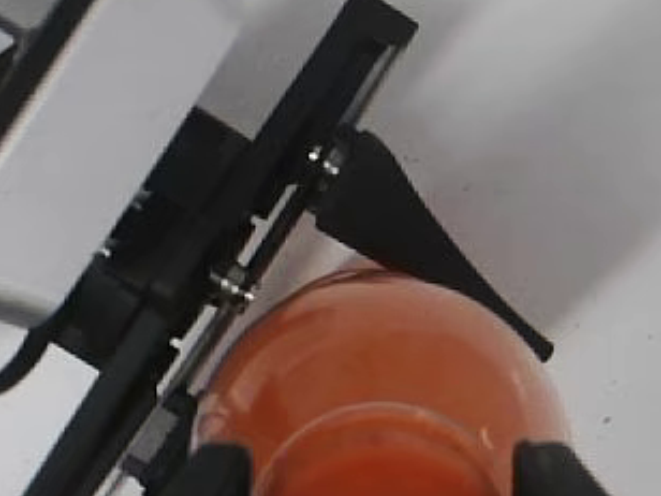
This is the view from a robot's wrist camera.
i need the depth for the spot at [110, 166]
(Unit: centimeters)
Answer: 17.7 centimeters
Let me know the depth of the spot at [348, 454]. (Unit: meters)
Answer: 0.108 meters
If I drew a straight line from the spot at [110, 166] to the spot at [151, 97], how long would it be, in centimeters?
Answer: 1.3 centimeters
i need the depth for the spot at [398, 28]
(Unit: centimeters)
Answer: 26.4 centimeters
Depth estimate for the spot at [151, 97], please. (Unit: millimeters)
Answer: 178 millimeters
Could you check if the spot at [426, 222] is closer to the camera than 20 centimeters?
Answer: No
